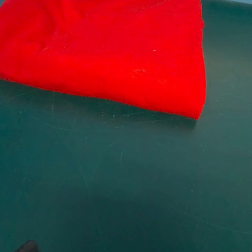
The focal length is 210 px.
Input: Camera-to-point column 63, row 54 range? Tell me briefly.
Output: It's roughly 0.200 m from the lens.
Input: Need depth of point column 213, row 186 from the camera. Tell me briefly.
Output: Close to 0.171 m.
Input: How far away from the viewer does point column 142, row 13 sit? Tell me briefly.
Output: 0.244 m.
Input: What depth would a depth sensor at the camera report for point column 108, row 93? Tell me briefly.
Output: The camera is 0.200 m from point column 108, row 93.
